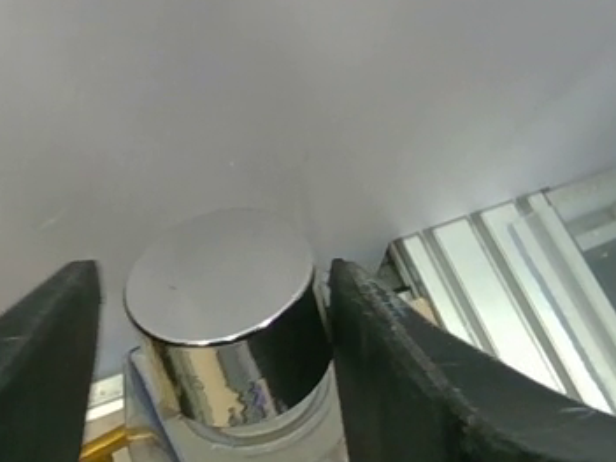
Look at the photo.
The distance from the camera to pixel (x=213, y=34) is 0.207 m.
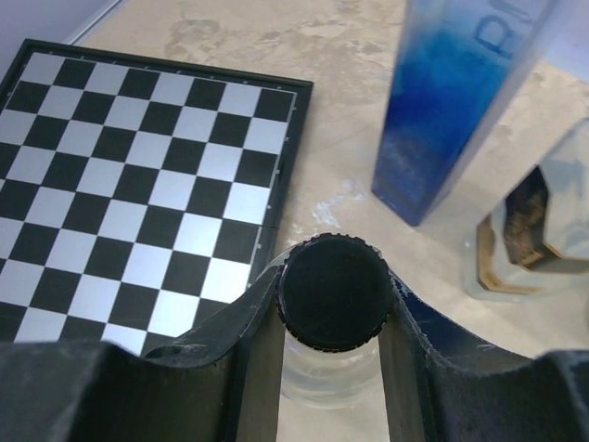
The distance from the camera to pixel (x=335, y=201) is 0.385 m.
